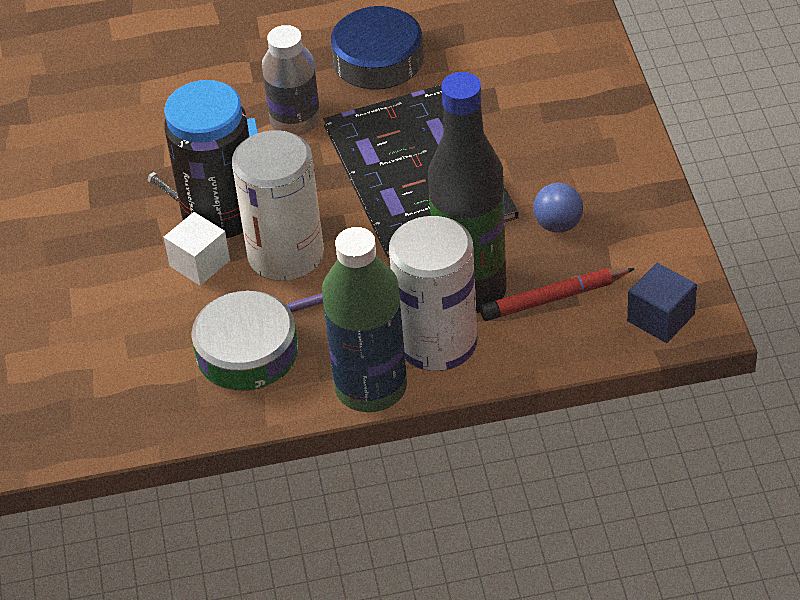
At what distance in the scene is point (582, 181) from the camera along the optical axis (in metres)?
1.82

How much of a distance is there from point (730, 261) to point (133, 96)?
1.10 m

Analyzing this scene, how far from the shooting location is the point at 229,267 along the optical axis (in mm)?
1779

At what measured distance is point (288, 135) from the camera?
1.71m

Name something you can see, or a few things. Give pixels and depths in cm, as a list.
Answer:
- cube [197,248]: 174.5 cm
- bottle [290,82]: 183.3 cm

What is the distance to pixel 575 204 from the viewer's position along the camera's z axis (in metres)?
1.76

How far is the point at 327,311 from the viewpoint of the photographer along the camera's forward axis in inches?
62.79

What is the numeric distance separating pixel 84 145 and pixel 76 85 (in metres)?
0.08

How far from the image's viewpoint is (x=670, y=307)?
5.469 feet

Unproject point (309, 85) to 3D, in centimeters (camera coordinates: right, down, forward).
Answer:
(-8.1, -19.2, 184.7)

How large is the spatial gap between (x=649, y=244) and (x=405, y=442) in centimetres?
88.6

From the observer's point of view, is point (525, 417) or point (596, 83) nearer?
point (596, 83)

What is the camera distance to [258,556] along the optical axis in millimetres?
2497

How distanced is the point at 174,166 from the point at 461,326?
0.29 m

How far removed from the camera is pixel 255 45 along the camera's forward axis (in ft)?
6.45

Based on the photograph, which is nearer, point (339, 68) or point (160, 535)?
point (339, 68)

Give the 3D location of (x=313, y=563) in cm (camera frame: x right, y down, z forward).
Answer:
(-10.4, 31.7, 248.6)

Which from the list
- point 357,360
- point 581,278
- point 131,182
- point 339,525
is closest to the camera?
point 357,360
